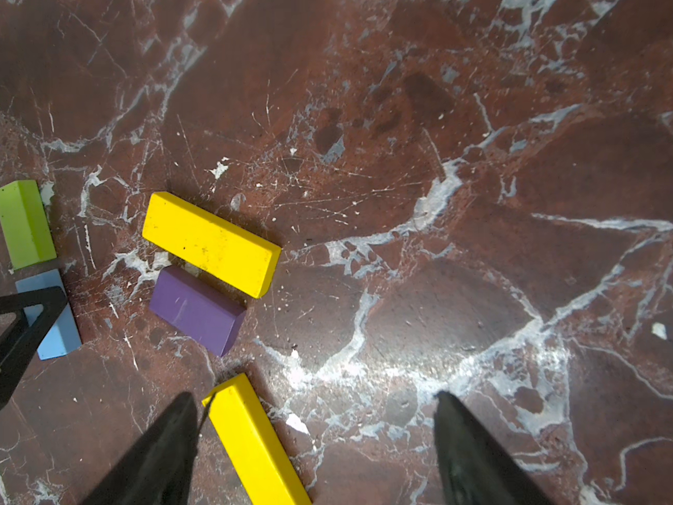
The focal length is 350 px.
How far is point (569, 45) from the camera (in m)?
0.17
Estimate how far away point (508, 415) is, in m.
0.19
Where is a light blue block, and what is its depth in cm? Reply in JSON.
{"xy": [60, 342], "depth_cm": 26.2}
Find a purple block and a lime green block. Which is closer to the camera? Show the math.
Purple block: pixel (188, 303), depth ≈ 22.7 cm
Lime green block: pixel (19, 200), depth ≈ 26.4 cm
Depths: 22.7 < 26.4
Closer: purple block
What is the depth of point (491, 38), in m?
0.17
